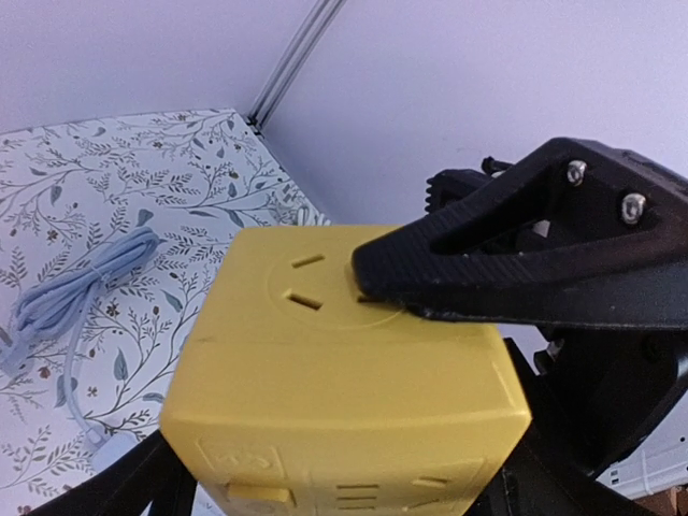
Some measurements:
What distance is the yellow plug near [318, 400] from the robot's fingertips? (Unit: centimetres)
approx 5.1 cm

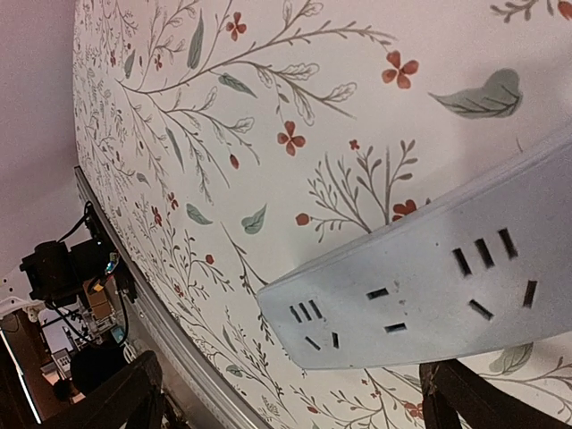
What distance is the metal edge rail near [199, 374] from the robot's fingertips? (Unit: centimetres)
approx 31.9 cm

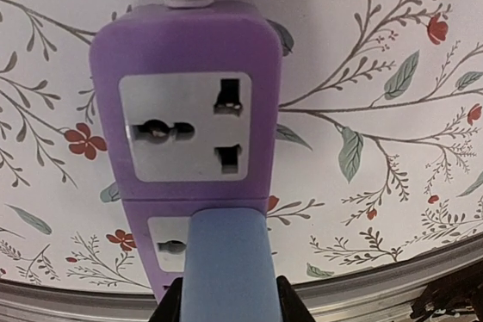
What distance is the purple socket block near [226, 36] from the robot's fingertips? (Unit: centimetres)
approx 8.1 cm

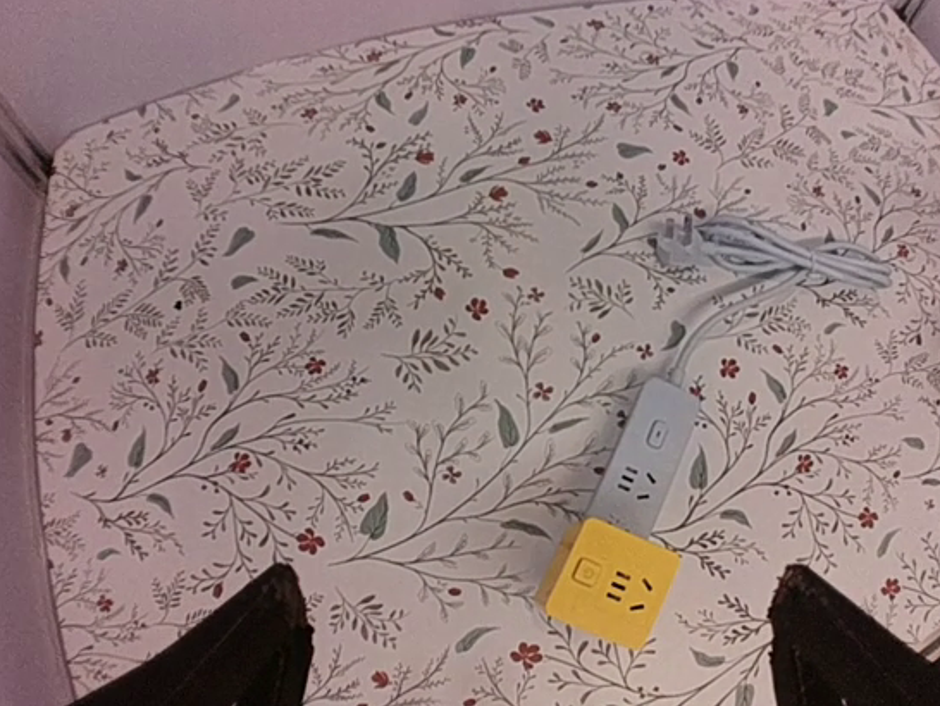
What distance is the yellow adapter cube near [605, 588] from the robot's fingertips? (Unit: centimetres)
approx 21.7 cm

